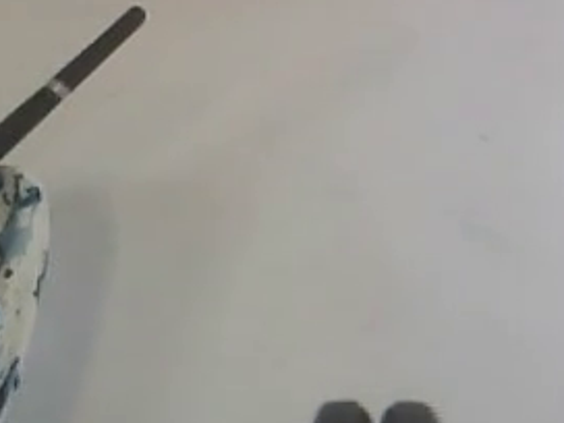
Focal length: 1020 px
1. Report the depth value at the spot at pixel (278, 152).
Around 43.3 centimetres
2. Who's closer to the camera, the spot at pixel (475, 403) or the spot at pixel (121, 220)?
The spot at pixel (475, 403)
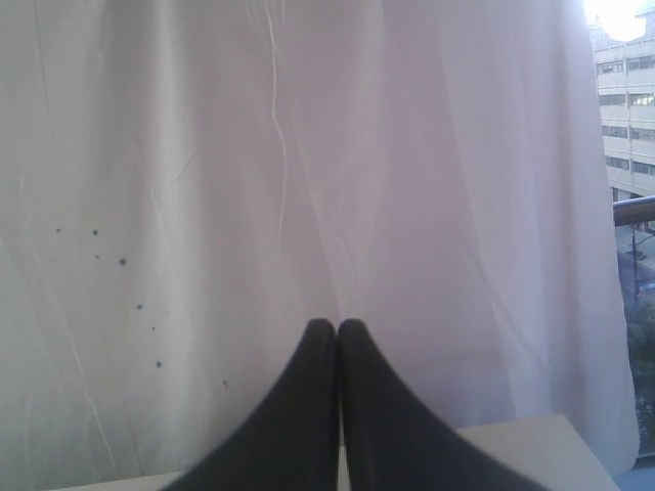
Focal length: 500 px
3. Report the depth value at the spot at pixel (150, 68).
Around 75.3 centimetres
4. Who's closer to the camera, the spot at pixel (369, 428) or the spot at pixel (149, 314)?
The spot at pixel (369, 428)
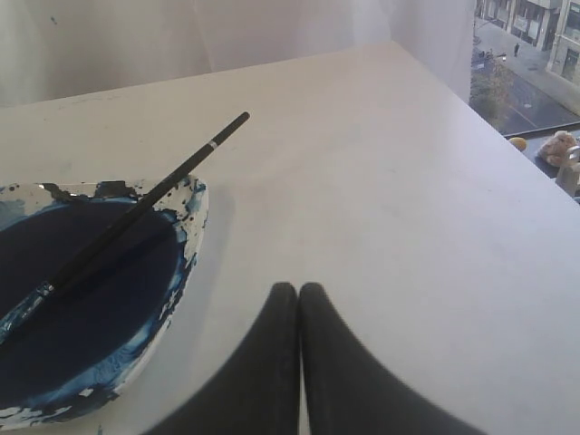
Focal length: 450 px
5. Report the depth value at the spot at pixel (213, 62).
Around 76.9 centimetres
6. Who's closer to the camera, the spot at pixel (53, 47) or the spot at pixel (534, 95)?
The spot at pixel (53, 47)
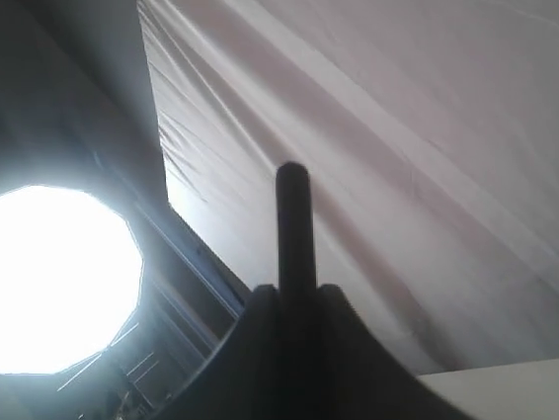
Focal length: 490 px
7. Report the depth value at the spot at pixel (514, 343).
Around 78.3 centimetres
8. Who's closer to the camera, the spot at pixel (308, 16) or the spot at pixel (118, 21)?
The spot at pixel (308, 16)
